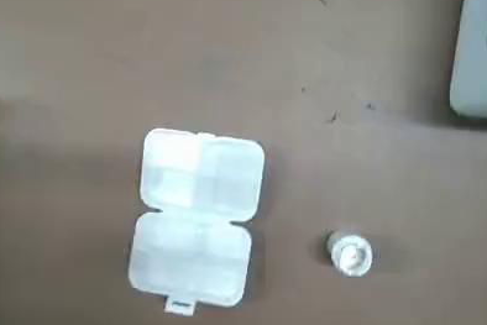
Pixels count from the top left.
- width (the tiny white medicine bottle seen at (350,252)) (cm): 3.8
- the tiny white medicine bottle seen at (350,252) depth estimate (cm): 40.4
